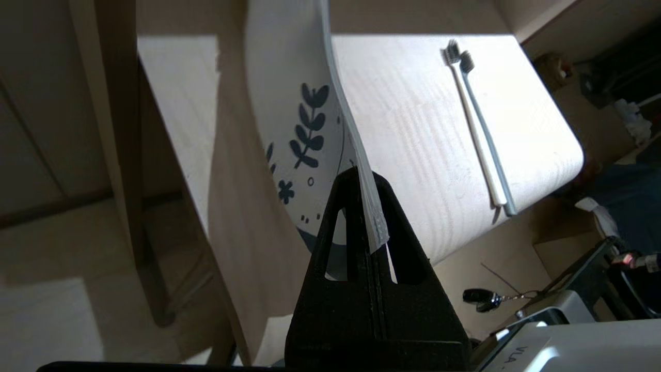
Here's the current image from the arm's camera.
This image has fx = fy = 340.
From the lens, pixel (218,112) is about 211mm away.
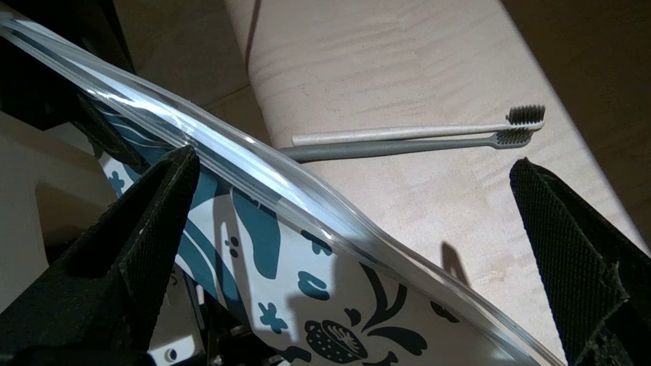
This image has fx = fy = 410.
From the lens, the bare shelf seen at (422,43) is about 318mm away.
